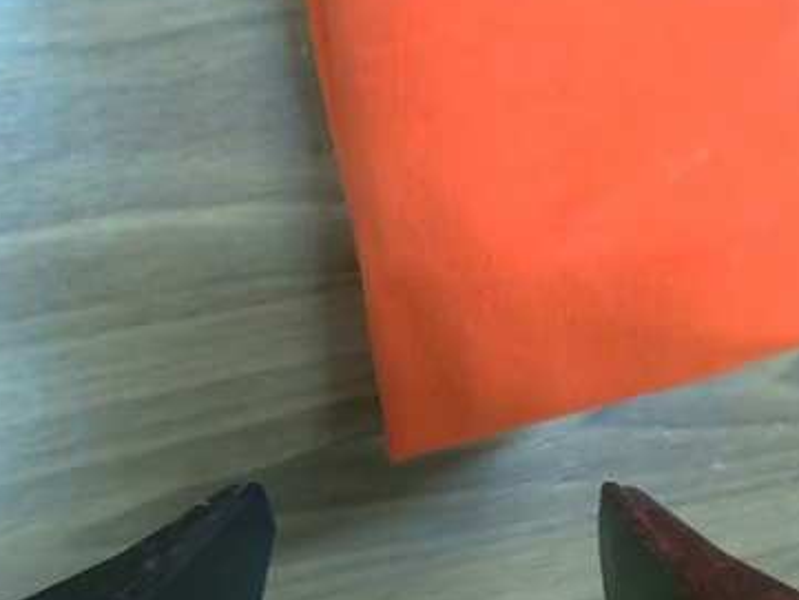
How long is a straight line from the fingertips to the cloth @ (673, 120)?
79 mm

